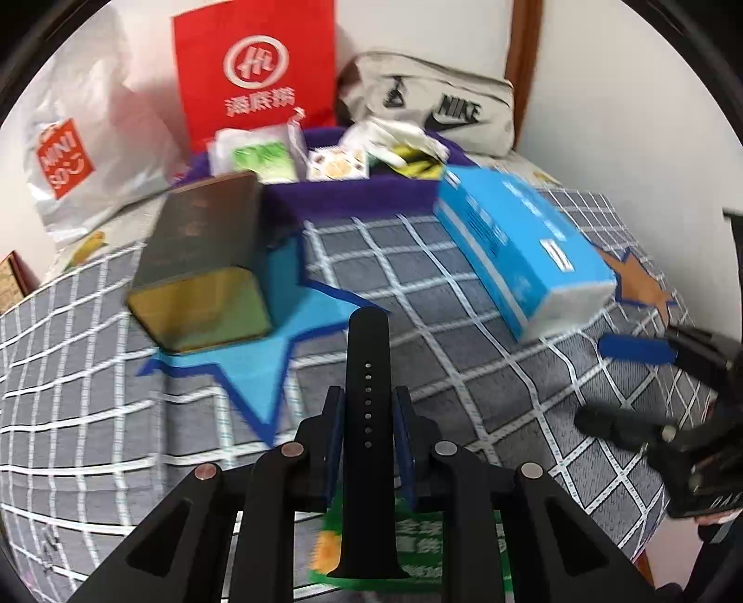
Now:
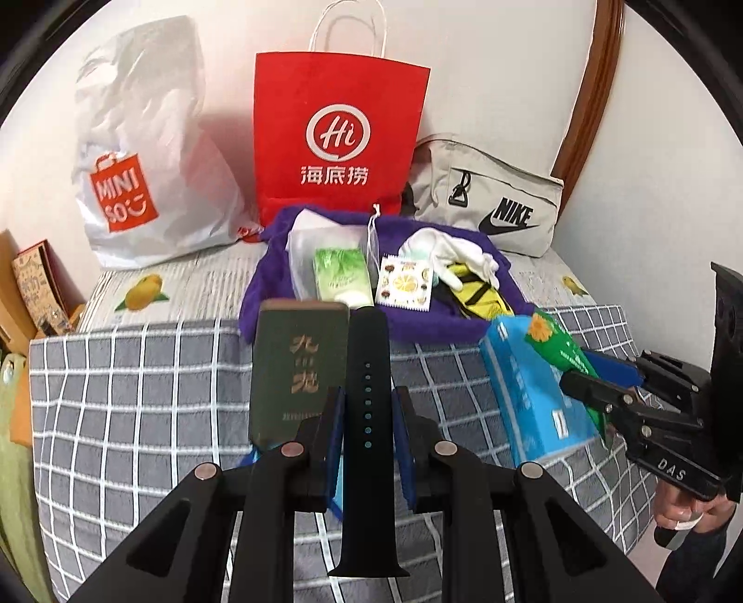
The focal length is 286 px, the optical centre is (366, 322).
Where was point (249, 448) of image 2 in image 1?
[154, 347]
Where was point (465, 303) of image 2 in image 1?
[409, 175]
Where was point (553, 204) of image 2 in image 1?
[504, 103]
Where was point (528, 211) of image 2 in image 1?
[476, 107]
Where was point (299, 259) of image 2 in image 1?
[221, 167]
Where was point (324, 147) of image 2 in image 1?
[245, 77]
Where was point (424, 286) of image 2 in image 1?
[359, 167]
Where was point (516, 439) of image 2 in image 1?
[504, 296]
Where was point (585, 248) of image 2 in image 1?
[554, 152]
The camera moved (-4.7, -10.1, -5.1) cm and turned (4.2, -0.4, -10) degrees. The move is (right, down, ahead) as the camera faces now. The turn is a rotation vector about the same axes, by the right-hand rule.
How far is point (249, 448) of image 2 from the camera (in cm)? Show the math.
Same point in image 1: (154, 347)
Lens distortion: too large to triangulate
Depth by eye ~ 20.6 cm
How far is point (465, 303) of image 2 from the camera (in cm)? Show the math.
Same point in image 1: (409, 175)
Lens distortion: too large to triangulate
Depth by eye ~ 33.6 cm
